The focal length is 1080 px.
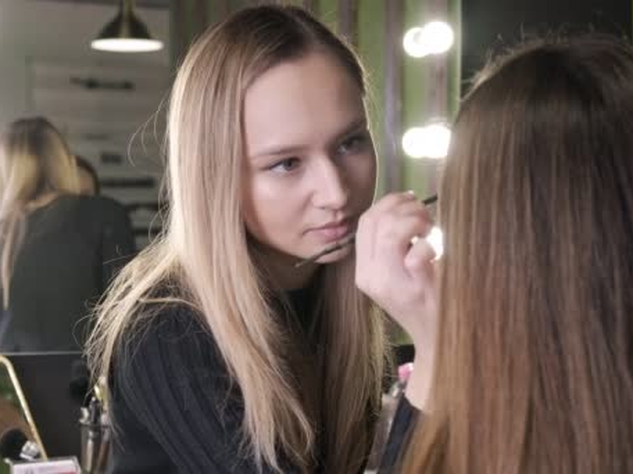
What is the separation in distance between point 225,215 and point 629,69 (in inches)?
17.1

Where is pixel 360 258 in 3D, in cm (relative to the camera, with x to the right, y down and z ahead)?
(4, 2, 88)

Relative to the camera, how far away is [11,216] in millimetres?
1578

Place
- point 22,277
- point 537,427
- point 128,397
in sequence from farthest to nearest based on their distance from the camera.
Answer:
point 22,277 > point 128,397 > point 537,427

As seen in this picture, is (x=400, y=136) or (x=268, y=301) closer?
(x=268, y=301)

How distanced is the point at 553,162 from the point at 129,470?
53 cm

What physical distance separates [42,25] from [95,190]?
25 cm

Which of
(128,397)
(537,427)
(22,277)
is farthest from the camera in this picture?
(22,277)

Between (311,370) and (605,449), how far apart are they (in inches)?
19.9

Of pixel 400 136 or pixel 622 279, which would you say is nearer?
pixel 622 279

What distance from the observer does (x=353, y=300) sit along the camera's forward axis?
1.16 meters

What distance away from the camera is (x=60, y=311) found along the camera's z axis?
162cm

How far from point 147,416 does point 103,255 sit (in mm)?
727

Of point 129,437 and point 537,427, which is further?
point 129,437

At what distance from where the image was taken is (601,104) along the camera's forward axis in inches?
27.4

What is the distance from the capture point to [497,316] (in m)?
0.70

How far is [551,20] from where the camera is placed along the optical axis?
1.95 m

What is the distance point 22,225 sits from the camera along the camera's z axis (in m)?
1.59

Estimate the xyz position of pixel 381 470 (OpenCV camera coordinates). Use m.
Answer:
(0.05, 0.17, 0.80)

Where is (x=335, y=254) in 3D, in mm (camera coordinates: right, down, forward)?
(18, 17, 1038)

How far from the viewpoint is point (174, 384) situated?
944mm

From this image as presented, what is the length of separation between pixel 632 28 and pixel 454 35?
1.11 feet

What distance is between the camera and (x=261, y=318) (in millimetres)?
1035
